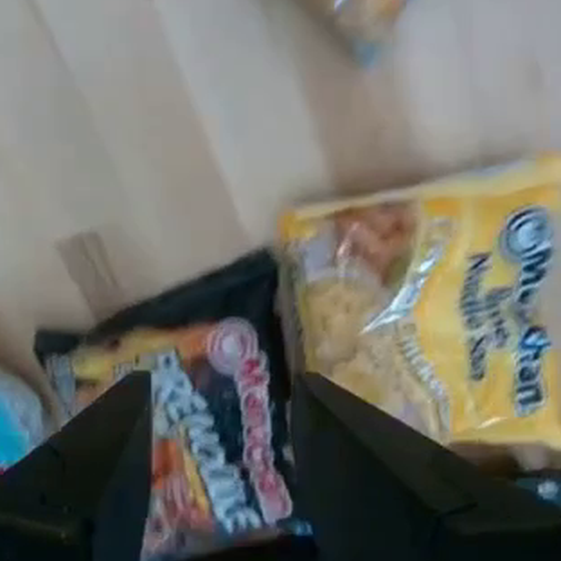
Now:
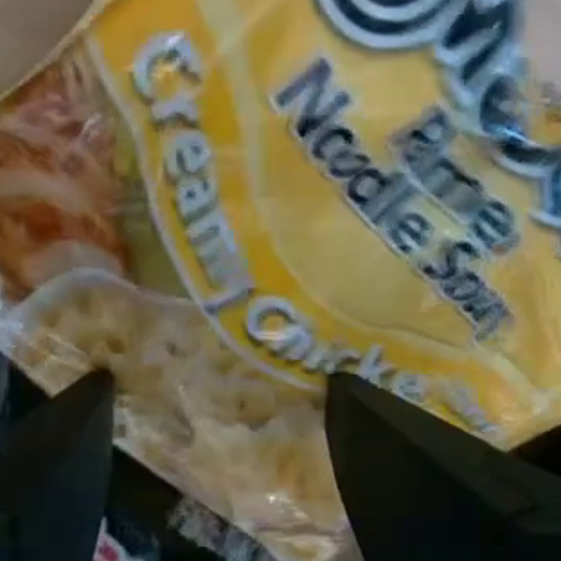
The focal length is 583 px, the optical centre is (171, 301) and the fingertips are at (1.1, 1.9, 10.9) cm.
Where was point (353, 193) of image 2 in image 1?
[462, 300]
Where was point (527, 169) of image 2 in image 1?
[521, 324]
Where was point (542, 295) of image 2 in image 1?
[500, 374]
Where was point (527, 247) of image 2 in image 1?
[505, 351]
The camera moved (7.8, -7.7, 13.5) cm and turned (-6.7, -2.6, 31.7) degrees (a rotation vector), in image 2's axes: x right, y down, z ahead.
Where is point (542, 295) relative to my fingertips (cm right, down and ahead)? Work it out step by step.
Match in image 1: (500, 374)
Lens distortion: small
Corrected for the turn = (500, 374) rotated by (6.7, 2.6, -31.7) degrees = (508, 112)
Shift in y = 112 - 295 = -183 px
Pixels from centre = 112 - 301 = -189 px
Depth = (focal length * move down - pixels from centre * move ahead) / shift = (583 * (-7.7) - (-189) * 13.5) / (-183) = (-4489.1 - (-2551.5)) / (-183) = -1937.6 / (-183) = 10.6 cm
Right of the camera = (x - centre x) * depth / focal length = (542 - 171) * 10.6 / 583 = 6.7 cm
Down from the camera = (y - centre y) * depth / focal length = (295 - 301) * 10.6 / 583 = -0.1 cm
From the fingertips = (right, down, depth) - fingertips = (6.7, -0.1, 10.6) - (1.1, 1.9, 10.9) = (5.6, -2.0, -0.3) cm
Would the fingertips close on that exact spot? no
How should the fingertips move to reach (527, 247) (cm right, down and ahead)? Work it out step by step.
Match in image 1: (505, 351)
Lens distortion: small
Corrected for the turn = (505, 351) rotated by (6.7, 2.6, -31.7) degrees = (502, 88)
Shift in y = 88 - 247 = -159 px
Pixels from centre = 88 - 301 = -213 px
Depth = (focal length * move down - pixels from centre * move ahead) / shift = (583 * (-7.7) - (-213) * 13.5) / (-159) = (-4489.1 - (-2875.5)) / (-159) = -1613.6 / (-159) = 10.1 cm
Right of the camera = (x - centre x) * depth / focal length = (527 - 171) * 10.1 / 583 = 6.2 cm
Down from the camera = (y - centre y) * depth / focal length = (247 - 301) * 10.1 / 583 = -0.9 cm
From the fingertips = (right, down, depth) - fingertips = (6.2, -0.9, 10.1) - (1.1, 1.9, 10.9) = (5.1, -2.8, -0.8) cm
Would the fingertips close on that exact spot? no
